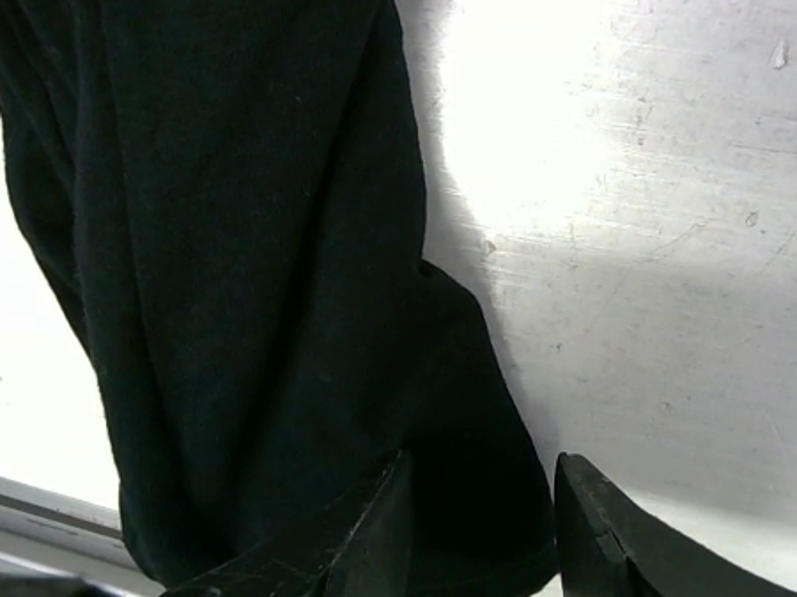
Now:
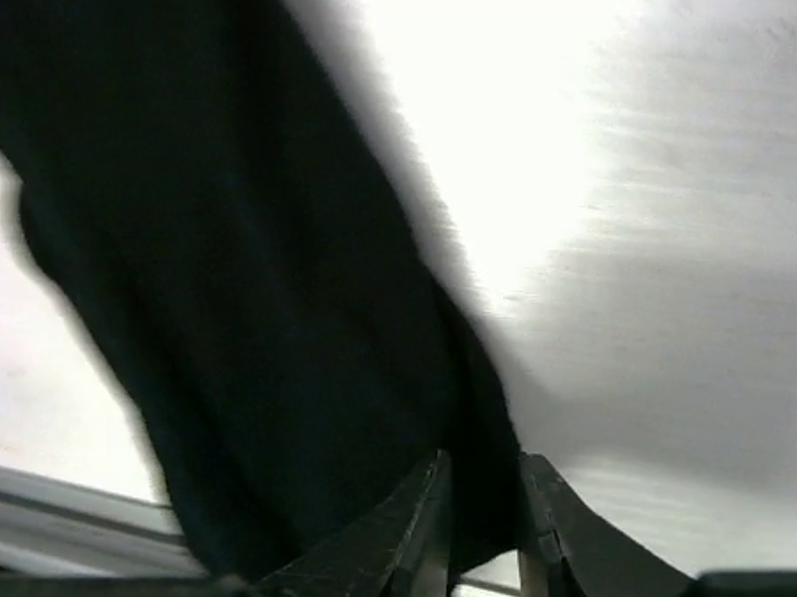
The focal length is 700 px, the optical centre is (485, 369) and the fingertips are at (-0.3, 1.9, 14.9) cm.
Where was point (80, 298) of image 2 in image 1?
[82, 282]
